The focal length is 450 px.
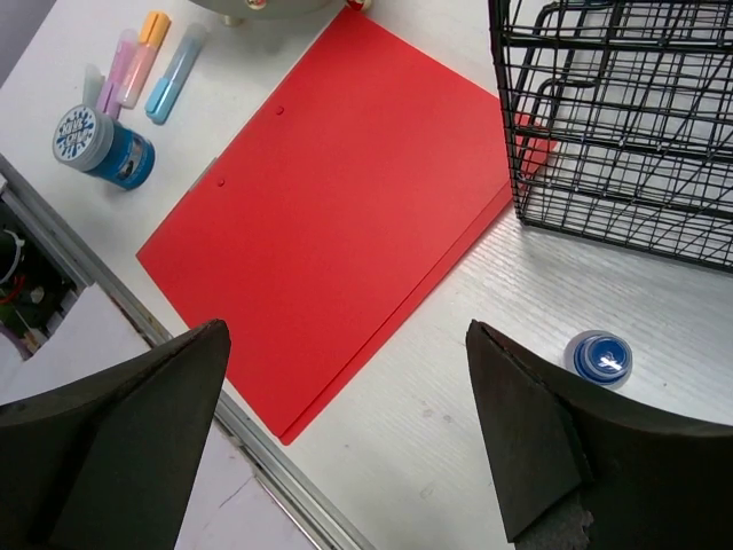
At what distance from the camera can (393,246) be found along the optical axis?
35.8 centimetres

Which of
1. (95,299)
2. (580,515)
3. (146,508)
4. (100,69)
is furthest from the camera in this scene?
(100,69)

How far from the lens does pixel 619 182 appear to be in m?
0.31

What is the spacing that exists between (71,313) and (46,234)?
0.12 m

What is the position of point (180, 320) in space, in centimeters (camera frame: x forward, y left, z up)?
(42.9, 17.9, -3.7)

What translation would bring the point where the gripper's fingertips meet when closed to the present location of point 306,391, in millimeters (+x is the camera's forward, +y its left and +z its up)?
(212, 43, -72)

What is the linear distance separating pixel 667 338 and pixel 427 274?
0.16 meters

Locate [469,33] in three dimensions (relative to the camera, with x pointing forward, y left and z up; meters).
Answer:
(0.378, -0.087, 0.210)

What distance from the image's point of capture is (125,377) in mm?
94

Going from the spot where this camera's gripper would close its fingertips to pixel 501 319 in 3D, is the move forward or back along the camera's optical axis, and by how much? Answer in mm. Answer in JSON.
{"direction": "forward", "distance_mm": 171}

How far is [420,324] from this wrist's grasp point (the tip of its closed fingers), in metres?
0.20

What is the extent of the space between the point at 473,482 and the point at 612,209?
0.20 metres

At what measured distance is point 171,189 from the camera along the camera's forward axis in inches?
18.52

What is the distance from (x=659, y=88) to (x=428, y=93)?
0.546 ft

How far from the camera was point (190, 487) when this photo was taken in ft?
0.39

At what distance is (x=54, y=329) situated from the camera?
492mm

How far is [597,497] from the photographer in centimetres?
6.8

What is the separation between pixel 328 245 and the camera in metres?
0.38

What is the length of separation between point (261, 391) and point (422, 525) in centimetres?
16.3

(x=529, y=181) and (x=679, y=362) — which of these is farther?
(x=679, y=362)

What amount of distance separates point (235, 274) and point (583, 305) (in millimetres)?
288

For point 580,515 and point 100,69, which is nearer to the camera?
point 580,515

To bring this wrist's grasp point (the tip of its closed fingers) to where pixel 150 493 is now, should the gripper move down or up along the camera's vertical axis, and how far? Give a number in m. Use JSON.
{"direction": "down", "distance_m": 0.029}

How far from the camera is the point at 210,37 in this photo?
49.7 cm

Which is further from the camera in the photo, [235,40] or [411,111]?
[235,40]

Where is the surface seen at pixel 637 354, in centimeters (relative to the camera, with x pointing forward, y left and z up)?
(28.5, -17.3, -4.7)

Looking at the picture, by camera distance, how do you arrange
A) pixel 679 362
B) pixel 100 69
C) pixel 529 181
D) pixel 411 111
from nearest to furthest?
pixel 529 181 < pixel 679 362 < pixel 411 111 < pixel 100 69
